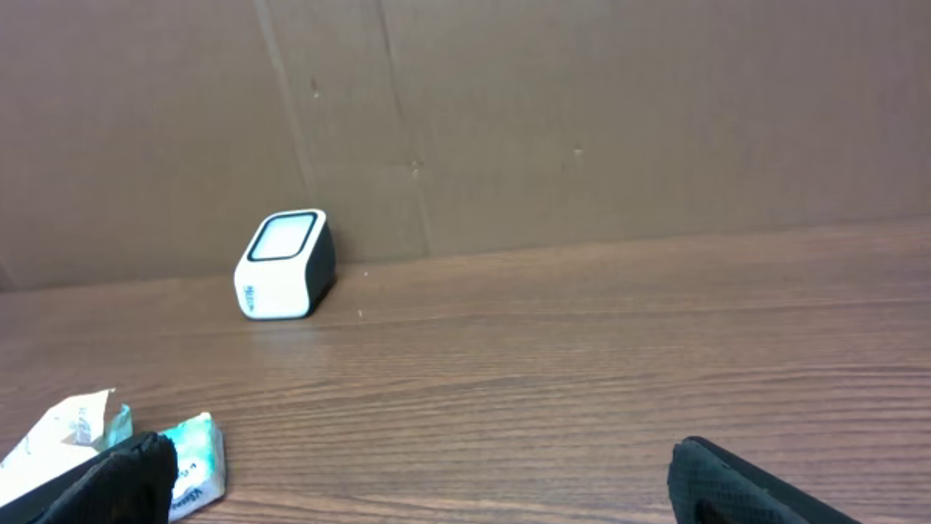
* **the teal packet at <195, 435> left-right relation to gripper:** left
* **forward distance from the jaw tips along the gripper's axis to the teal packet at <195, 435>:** 0.207 m
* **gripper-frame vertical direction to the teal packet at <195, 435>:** down
